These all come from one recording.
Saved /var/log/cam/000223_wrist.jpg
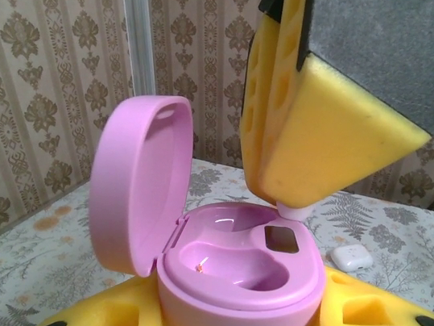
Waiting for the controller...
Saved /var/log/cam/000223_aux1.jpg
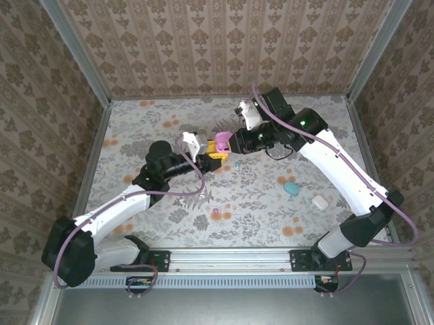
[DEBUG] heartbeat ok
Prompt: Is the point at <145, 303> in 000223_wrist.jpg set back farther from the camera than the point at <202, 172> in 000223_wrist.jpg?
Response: No

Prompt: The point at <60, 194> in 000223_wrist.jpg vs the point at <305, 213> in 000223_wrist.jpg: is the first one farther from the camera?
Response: Yes

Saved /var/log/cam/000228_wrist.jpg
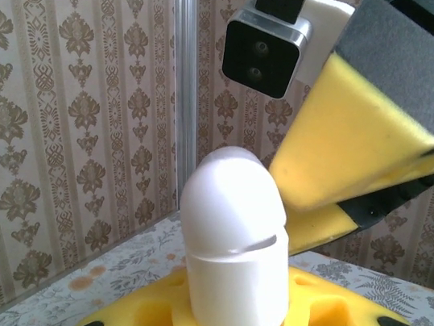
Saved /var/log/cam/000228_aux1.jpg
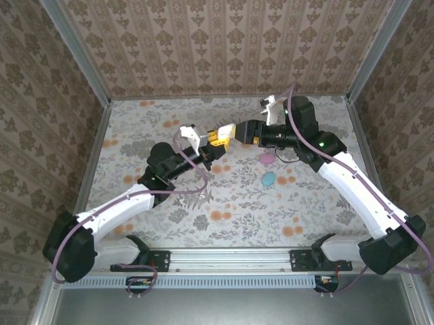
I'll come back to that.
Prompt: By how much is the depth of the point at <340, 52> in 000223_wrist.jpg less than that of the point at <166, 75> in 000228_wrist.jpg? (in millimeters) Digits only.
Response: 723

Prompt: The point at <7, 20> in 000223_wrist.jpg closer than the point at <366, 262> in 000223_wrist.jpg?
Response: No

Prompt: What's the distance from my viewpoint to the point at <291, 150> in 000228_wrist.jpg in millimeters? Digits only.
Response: 84

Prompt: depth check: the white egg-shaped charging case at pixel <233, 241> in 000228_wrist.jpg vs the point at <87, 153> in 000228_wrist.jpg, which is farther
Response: point at <87, 153> in 000228_wrist.jpg

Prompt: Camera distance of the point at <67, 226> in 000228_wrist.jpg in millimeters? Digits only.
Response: 633

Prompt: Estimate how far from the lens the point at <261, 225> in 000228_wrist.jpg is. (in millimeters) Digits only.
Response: 60

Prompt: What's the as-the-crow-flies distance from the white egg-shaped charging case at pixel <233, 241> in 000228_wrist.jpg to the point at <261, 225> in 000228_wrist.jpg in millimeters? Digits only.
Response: 6

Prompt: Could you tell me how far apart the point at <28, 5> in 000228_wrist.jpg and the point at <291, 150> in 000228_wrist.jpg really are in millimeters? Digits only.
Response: 579

